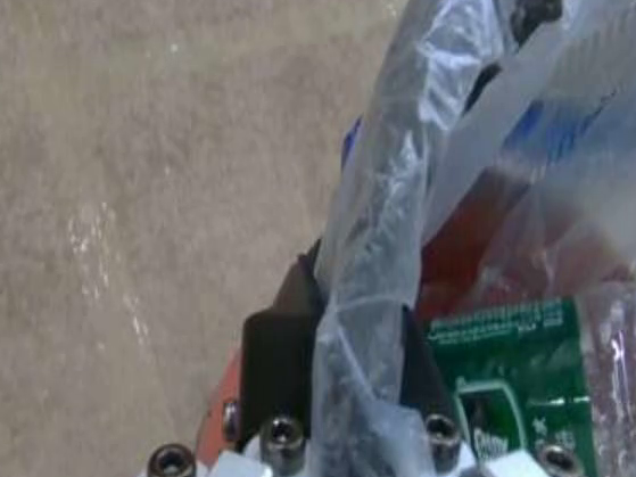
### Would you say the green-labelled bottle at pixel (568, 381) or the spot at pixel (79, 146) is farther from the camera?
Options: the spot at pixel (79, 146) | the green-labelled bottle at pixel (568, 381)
the spot at pixel (79, 146)

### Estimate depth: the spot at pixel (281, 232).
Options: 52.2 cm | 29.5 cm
52.2 cm

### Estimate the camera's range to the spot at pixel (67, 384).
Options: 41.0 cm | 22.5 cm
41.0 cm

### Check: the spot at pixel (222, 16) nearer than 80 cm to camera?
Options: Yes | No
Yes

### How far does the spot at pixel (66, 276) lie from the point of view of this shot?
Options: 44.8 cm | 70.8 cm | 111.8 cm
44.8 cm

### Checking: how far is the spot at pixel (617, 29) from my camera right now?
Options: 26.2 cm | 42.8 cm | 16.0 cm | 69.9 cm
16.0 cm

